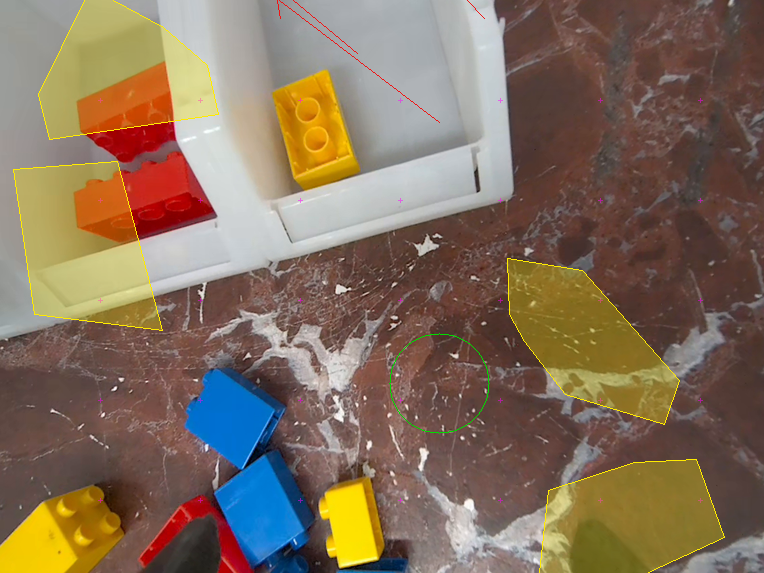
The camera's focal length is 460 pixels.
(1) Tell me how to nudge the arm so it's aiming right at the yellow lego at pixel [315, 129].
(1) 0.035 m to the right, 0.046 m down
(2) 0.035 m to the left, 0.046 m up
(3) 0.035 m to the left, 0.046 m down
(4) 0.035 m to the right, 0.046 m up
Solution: (2) 0.035 m to the left, 0.046 m up
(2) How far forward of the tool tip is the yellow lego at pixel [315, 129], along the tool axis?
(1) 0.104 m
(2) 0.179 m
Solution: (2) 0.179 m
